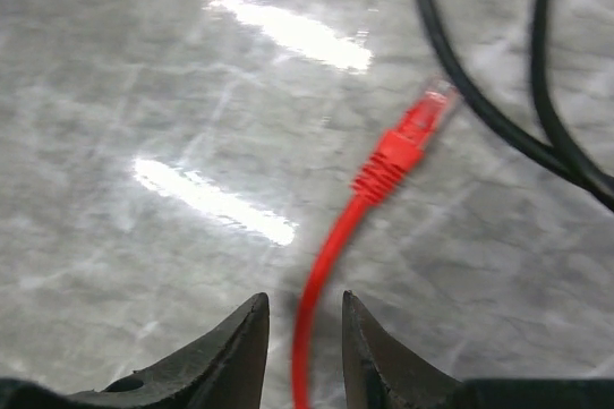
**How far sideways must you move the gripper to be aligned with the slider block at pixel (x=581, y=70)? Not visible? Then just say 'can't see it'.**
can't see it

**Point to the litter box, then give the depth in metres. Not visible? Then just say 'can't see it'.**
can't see it

